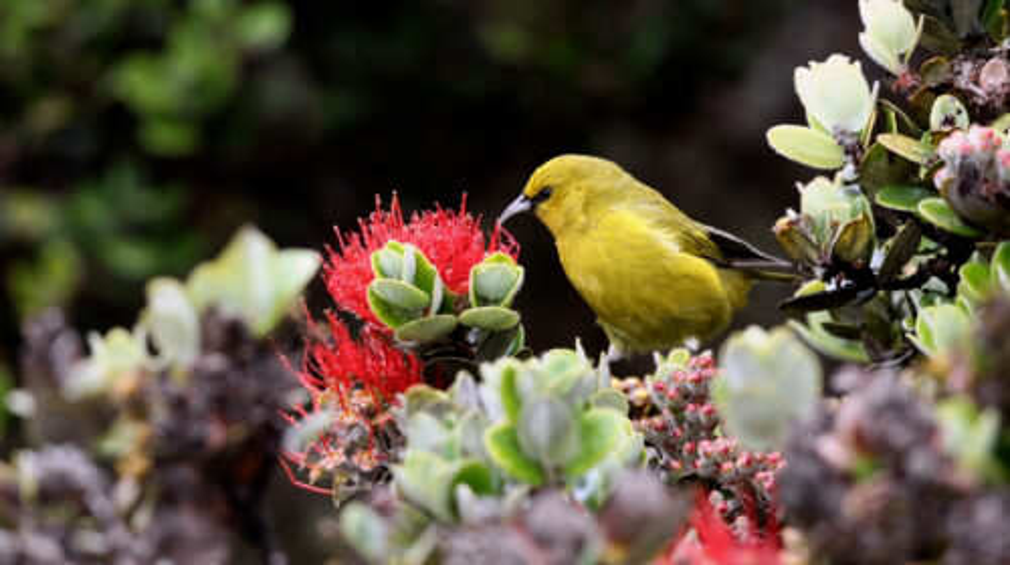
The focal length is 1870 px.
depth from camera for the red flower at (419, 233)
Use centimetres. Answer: 58.3 centimetres
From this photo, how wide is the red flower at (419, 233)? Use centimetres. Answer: 5.7 centimetres
